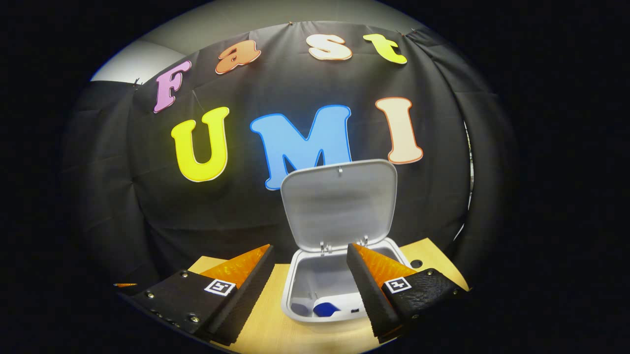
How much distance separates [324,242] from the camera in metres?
0.288

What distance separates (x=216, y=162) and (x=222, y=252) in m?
0.499

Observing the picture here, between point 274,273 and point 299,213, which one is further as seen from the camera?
point 274,273

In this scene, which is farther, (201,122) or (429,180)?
(429,180)

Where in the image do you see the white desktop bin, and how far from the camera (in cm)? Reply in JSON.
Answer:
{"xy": [294, 287], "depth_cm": 21.0}

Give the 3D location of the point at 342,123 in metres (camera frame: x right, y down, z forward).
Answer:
(0.104, -0.221, 0.498)

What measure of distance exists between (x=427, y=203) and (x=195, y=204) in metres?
1.034

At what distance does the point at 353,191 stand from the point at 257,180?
0.387 meters

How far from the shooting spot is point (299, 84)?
464mm

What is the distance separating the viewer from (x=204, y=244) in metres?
0.596

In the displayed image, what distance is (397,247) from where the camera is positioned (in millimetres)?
251

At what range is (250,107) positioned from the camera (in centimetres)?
47.4

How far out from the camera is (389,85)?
0.466 metres

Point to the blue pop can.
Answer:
(326,309)

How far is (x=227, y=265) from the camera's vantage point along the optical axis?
92 mm

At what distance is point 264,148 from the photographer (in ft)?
1.662

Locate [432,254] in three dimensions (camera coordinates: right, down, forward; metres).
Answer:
(0.510, 0.355, 0.445)

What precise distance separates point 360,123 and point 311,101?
0.629ft

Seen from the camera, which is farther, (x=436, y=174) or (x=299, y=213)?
(x=436, y=174)
